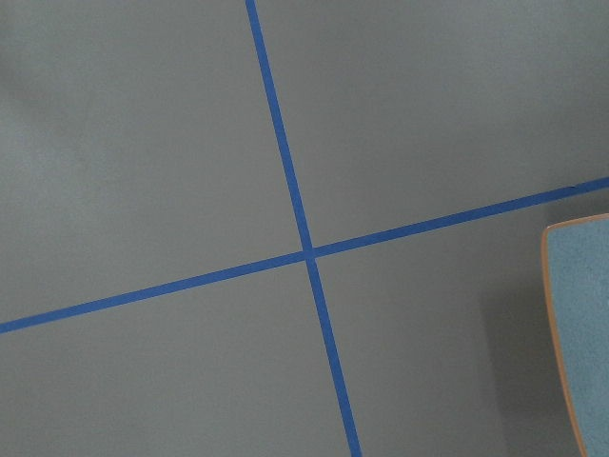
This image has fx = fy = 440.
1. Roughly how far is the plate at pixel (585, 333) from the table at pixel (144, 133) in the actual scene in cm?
They're about 46.1 cm apart.
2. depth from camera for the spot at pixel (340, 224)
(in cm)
Somewhere near 44.7 cm.
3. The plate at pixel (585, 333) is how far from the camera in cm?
Maybe 36.2 cm.
